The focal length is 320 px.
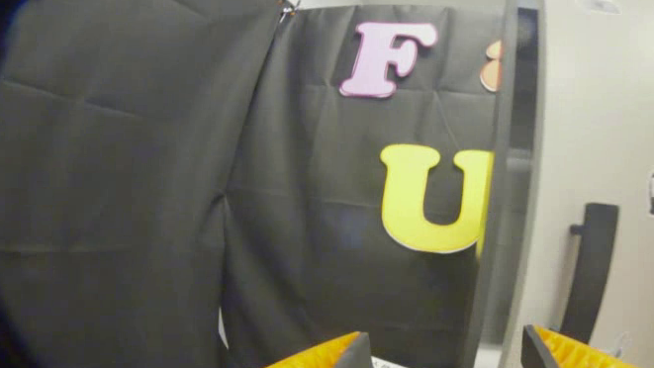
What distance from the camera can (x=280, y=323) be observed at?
999 mm

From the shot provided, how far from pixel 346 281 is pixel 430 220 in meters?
0.34

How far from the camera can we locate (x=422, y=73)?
37.79 inches

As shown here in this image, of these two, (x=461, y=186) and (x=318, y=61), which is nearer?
(x=461, y=186)

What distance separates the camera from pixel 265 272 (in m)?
1.05

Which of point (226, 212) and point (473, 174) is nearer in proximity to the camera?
point (473, 174)

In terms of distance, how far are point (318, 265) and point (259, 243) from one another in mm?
231

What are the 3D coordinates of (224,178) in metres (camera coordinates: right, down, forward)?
(-0.385, -0.022, 1.125)

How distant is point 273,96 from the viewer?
113.0 cm

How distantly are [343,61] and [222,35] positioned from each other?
513 millimetres

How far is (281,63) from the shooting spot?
1.16 metres

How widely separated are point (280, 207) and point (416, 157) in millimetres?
477

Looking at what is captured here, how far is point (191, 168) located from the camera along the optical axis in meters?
0.99

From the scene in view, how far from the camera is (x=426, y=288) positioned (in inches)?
32.79

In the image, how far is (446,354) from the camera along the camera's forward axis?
78.3cm

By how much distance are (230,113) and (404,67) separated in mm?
646

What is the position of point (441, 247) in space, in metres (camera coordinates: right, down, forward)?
(0.313, 0.206, 0.824)

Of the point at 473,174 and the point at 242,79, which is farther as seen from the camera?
the point at 242,79

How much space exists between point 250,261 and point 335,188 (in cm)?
42.4

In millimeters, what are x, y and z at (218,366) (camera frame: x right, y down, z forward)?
(-490, 733, 960)

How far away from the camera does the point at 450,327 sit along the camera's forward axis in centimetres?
78.7
